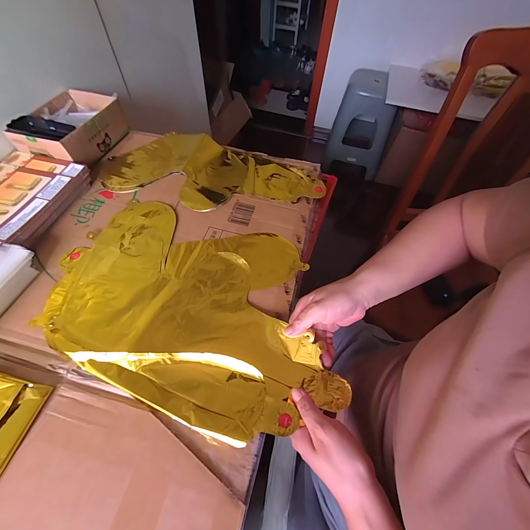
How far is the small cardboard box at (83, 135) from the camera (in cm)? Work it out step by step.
Opposite edges: (3, 130), (128, 130)
True size ~ 26.1 cm
Apparent size = 128 - 3 = 125 px
Focal length ~ 250 px
Depth = focal length * true size / apparent size = 250 * 26.1 / 125 = 52.2 cm
